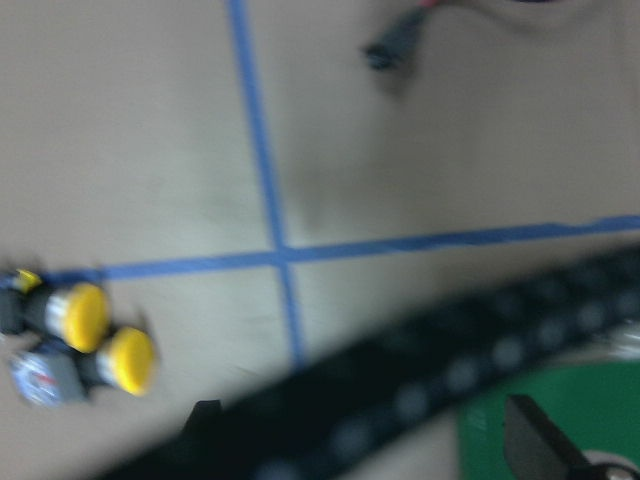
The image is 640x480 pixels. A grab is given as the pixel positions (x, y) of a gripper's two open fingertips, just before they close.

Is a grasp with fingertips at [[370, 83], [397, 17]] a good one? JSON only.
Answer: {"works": false, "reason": "slips"}

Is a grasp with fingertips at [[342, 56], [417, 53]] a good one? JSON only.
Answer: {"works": false, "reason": "slips"}

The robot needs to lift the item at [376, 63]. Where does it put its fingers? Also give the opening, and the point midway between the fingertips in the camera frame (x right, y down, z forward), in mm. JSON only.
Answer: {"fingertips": [[362, 24], [404, 77]], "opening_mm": 38, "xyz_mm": [35, -108, 263]}

